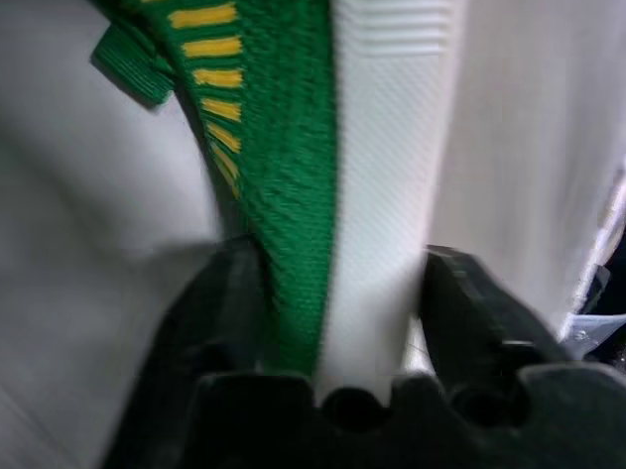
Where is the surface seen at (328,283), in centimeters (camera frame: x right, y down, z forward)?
(0.3, 1.0, 8.4)

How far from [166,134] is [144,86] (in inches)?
0.45

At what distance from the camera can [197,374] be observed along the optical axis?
65mm

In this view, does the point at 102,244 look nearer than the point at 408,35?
No

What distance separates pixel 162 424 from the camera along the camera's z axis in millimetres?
58

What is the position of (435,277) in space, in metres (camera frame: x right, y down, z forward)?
(0.026, 0.009, 0.085)

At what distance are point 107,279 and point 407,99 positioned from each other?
8.0 cm

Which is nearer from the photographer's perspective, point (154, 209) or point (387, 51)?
point (387, 51)

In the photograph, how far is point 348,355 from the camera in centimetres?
8.8

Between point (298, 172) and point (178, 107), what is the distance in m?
0.039

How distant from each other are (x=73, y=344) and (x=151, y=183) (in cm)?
4.4

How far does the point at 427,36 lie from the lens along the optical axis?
0.067 metres

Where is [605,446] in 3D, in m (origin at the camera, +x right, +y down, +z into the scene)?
(0.038, 0.028, 0.051)

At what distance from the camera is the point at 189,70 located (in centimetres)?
8.3

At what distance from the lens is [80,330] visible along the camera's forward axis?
0.094 metres

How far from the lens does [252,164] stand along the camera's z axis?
0.081 m

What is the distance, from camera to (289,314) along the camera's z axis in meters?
0.091

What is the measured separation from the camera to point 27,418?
0.093 meters

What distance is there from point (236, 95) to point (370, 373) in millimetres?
67
